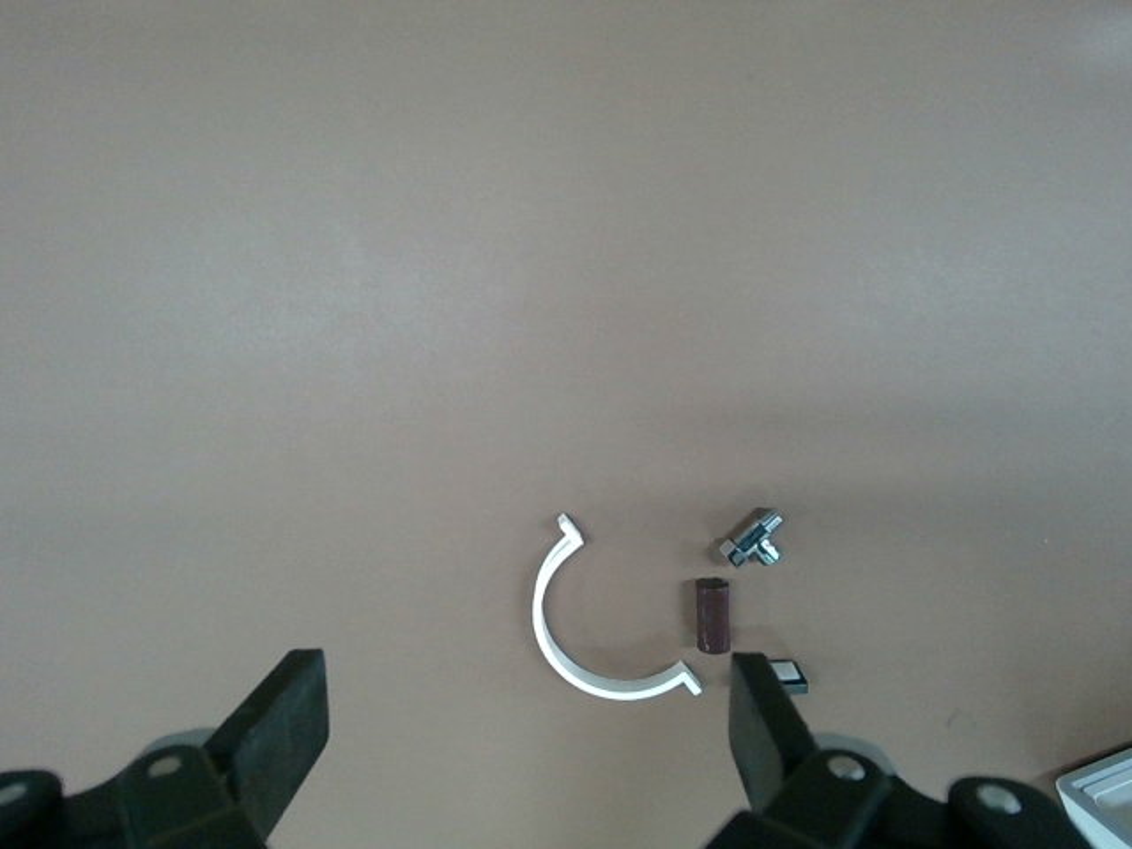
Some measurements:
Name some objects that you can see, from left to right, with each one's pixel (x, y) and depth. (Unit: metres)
1. white curved plastic handle: [678, 674], 0.613 m
2. dark brown cylinder: [711, 593], 0.596 m

